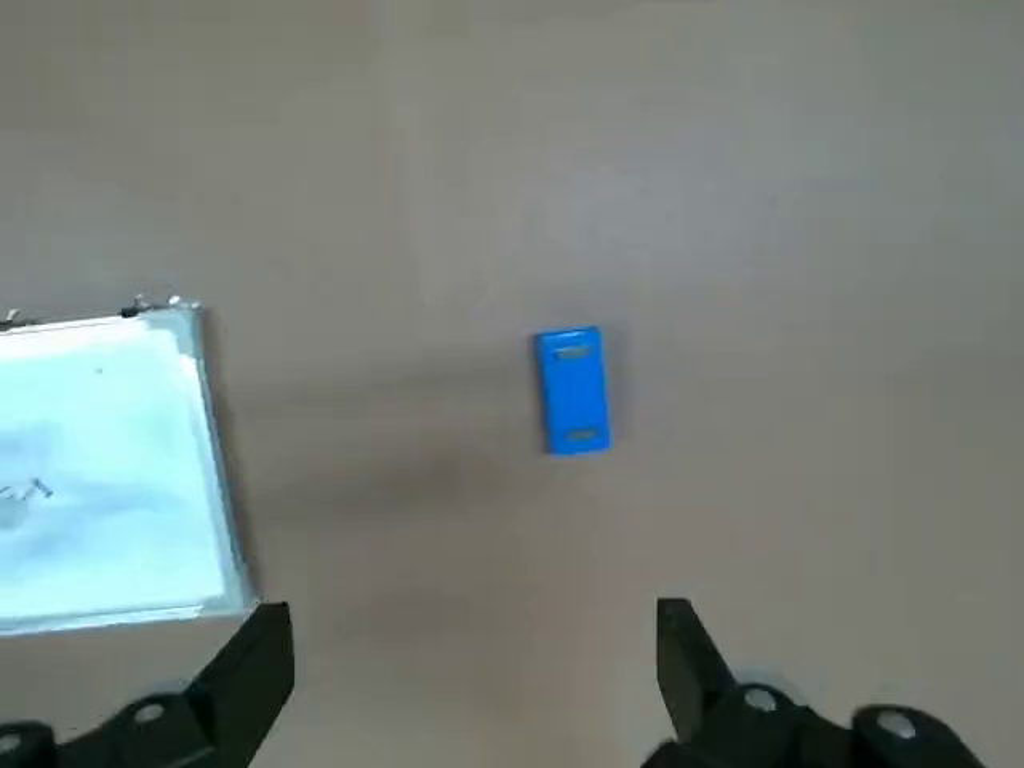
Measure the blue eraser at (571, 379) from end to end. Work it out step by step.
True size ≈ 10.5 cm
Opposite edges: (566, 330), (579, 451)
Size in the image = sqrt((579 - 566)^2 + (451 - 330)^2) = 122 px
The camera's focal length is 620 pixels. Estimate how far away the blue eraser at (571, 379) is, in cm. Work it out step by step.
Distance from the camera = focal length * true size / size in the image = 620 * 10.5 / 122 = 53.4 cm
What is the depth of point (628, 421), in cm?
56.5
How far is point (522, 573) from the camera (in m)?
0.592
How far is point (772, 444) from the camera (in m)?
0.566
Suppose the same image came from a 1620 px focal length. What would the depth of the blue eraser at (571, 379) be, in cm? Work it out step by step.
Distance from the camera = focal length * true size / size in the image = 1620 * 10.5 / 122 = 139.4 cm
